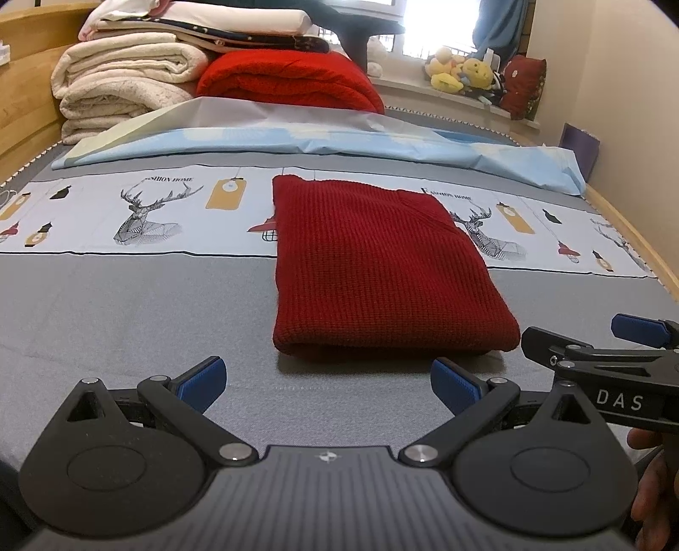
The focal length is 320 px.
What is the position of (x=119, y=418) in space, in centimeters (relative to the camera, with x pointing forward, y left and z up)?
(6.3, 5.4, -3.4)

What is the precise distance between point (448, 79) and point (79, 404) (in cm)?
163.2

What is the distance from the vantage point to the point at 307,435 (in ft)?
0.838

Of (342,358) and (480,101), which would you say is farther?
(480,101)

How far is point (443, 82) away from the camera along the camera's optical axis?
1.196 m

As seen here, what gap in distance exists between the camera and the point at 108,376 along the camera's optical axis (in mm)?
260

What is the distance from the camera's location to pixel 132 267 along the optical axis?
38.3 cm

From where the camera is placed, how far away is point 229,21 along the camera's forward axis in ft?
2.262

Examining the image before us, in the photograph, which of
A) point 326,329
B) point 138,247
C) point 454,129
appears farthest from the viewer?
point 454,129

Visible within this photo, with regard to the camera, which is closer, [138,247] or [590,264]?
[138,247]

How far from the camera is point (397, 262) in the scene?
1.019 feet

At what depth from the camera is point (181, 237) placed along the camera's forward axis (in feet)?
1.451

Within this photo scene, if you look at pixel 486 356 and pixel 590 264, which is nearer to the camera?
pixel 486 356

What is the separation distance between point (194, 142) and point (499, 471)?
0.864 metres

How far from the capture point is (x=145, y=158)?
668mm

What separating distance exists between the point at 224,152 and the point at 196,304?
0.511 m

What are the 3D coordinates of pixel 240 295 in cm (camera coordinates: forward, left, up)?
(37.1, 10.8, -1.4)

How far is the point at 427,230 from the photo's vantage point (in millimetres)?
352

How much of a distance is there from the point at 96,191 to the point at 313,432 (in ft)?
2.176

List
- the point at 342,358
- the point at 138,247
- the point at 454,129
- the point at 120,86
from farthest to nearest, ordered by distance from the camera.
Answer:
the point at 454,129
the point at 120,86
the point at 138,247
the point at 342,358

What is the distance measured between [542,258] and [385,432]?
0.476 metres

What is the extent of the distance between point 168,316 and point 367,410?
242 mm

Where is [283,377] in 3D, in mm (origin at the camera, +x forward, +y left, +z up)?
(297, 46, -91)
